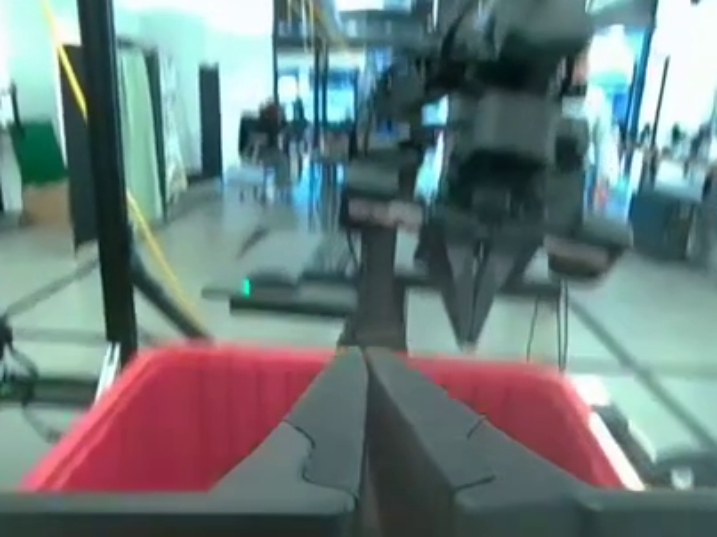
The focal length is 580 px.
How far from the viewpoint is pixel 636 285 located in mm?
4350

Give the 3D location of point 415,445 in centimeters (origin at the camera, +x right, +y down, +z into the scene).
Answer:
(0.7, 2.2, 7.4)

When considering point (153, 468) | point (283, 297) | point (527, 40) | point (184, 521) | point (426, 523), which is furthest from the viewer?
point (283, 297)

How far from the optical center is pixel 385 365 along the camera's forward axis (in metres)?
0.096

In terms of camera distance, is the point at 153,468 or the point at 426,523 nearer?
the point at 426,523

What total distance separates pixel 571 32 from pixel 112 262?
2.118 ft

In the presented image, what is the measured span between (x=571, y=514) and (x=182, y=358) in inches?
23.45

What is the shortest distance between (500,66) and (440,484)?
350 mm

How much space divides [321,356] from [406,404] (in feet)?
1.774

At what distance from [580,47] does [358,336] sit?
46.3 centimetres

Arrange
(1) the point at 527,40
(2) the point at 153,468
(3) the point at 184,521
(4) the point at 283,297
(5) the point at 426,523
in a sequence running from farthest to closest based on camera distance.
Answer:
(4) the point at 283,297 → (2) the point at 153,468 → (1) the point at 527,40 → (5) the point at 426,523 → (3) the point at 184,521

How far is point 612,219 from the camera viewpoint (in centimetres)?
37.5

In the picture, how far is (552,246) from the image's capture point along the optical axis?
0.390 m

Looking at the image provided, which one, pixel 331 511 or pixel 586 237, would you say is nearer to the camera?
pixel 331 511

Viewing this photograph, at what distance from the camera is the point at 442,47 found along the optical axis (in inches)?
16.92

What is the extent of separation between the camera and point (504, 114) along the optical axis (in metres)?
0.337

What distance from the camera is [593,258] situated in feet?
1.294

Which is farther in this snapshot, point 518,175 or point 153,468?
point 153,468

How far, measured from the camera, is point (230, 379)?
60.6cm

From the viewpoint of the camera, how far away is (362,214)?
39.5cm

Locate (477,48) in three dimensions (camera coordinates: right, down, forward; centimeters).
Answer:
(7.7, -14.3, 38.1)

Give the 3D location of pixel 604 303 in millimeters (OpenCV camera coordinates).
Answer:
(1622, 231, 3965)
